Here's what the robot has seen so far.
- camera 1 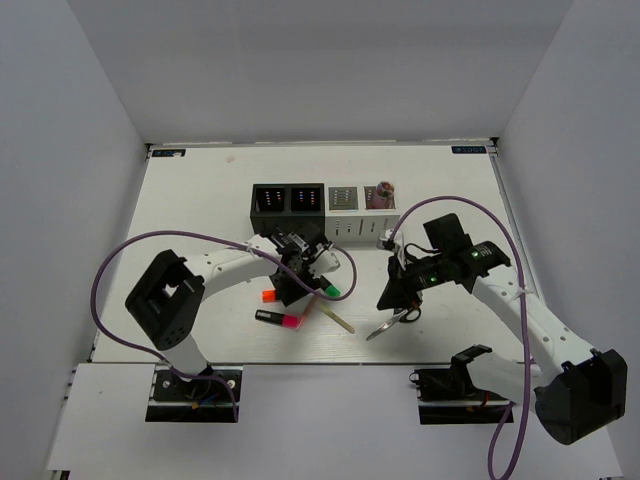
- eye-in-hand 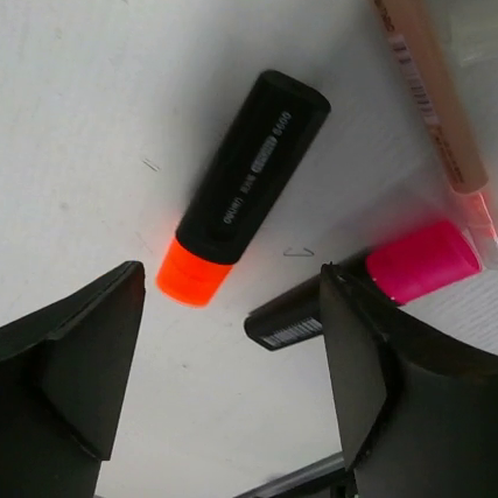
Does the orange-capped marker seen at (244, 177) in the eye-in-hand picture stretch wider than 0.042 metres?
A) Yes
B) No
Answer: B)
